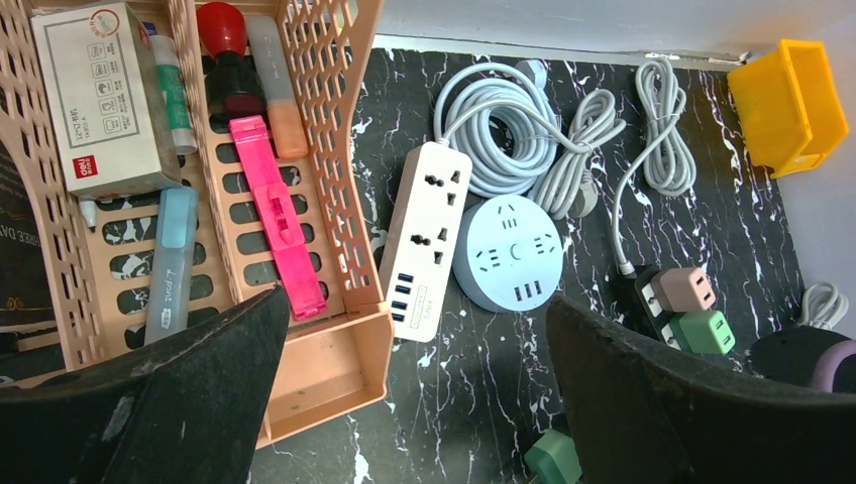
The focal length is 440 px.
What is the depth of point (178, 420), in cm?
8.4
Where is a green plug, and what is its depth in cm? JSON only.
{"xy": [700, 327], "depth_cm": 43.8}
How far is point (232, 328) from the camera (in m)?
0.107
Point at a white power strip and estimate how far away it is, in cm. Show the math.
Location: (438, 166)
Edge pixels: (400, 337), (441, 145)
Size in pixels = √((441 − 400)² + (337 − 145)²) = 196 px
Physical size ≈ 15.7 cm
Depth = focal length × physical size ÷ size in pixels = 440 × 15.7 ÷ 196 = 35.2 cm
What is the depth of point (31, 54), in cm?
25.1
